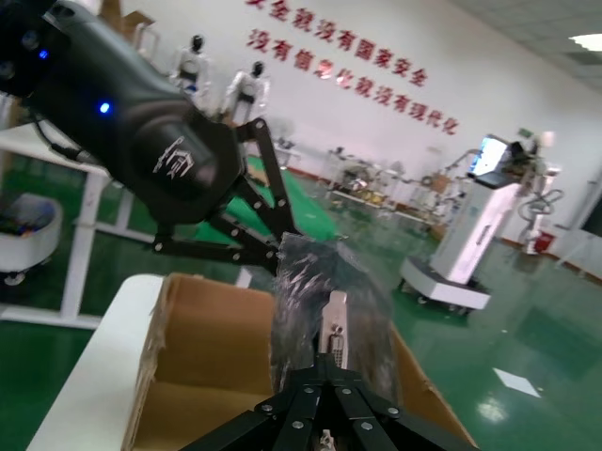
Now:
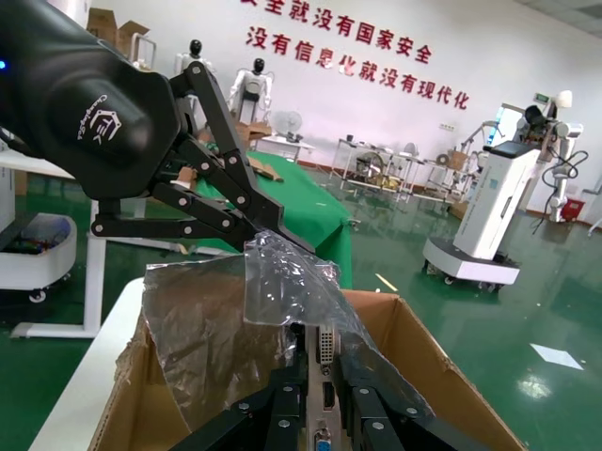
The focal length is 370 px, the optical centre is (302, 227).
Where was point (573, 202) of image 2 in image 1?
[545, 235]
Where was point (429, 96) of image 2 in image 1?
[419, 118]
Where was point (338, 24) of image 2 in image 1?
[339, 38]
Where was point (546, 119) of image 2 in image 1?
[527, 156]
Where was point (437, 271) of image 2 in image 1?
[412, 289]
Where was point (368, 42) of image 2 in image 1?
[366, 59]
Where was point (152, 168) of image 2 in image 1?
[212, 202]
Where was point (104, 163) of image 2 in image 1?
[172, 194]
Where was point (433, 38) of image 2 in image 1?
[431, 63]
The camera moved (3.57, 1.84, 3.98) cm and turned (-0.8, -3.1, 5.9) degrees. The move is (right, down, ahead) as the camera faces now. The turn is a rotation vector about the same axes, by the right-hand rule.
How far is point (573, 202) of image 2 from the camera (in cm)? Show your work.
In image 1: (545, 235)
Lens distortion: small
With the camera's turn undone = (545, 235) rotated by (0.8, 3.1, -5.9) degrees = (574, 203)
Parallax in x = 574 - 573 = 1 px, too small to triangulate
Estimated depth: about 647.2 cm
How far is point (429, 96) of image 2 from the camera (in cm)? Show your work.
In image 1: (419, 118)
Lens distortion: small
With the camera's turn undone = (419, 118) rotated by (0.8, 3.1, -5.9) degrees = (430, 98)
Parallax in y = 98 - 96 = 2 px, too small to triangulate
Estimated depth: about 621.2 cm
